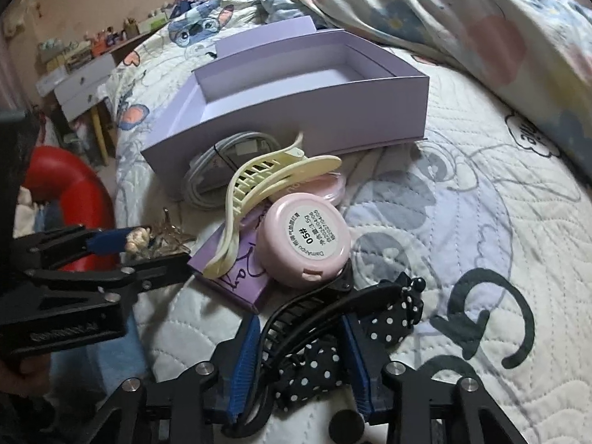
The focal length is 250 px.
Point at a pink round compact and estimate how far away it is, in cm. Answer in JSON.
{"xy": [304, 238], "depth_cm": 12.1}
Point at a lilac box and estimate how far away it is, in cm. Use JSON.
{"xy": [288, 78], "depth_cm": 28.8}
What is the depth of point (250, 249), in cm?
14.2
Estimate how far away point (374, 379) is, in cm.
7.2
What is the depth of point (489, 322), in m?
0.115
